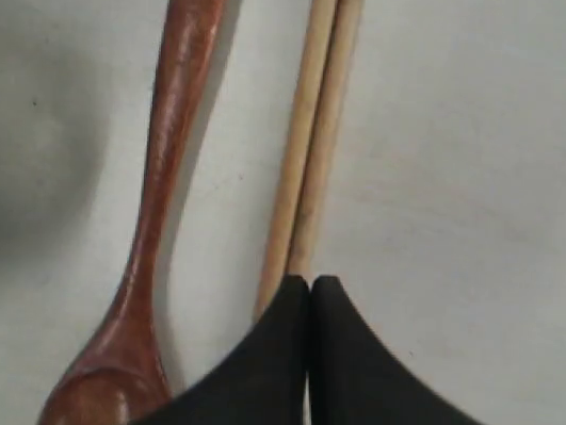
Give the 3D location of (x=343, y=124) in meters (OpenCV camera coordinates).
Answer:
(0.018, -0.026, 0.150)

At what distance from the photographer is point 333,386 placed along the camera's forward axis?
0.244 ft

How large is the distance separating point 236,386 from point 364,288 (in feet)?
0.304

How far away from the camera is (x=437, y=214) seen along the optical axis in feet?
0.505

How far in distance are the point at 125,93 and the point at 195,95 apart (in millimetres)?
24

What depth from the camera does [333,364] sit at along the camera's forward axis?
0.265ft

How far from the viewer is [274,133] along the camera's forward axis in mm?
151

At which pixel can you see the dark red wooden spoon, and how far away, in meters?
(175, 129), 0.141 meters

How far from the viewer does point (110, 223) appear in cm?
15.9

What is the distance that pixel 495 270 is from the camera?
15.6cm

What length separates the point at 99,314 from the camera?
0.165 metres

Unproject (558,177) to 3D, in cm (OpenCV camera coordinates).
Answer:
(7.9, -1.0, 15.0)

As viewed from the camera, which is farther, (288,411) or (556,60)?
(556,60)

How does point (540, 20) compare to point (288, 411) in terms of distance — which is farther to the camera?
point (540, 20)

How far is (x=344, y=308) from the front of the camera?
0.329 ft

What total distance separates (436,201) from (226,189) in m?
0.062

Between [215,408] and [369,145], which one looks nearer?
[215,408]
